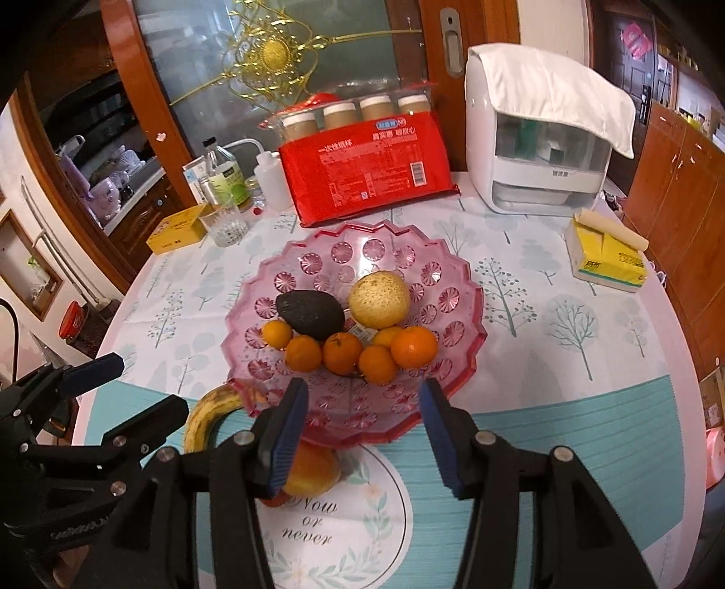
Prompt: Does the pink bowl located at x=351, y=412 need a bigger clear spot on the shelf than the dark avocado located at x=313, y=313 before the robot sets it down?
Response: yes

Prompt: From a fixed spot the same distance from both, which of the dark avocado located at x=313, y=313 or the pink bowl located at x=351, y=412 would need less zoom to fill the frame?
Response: the pink bowl

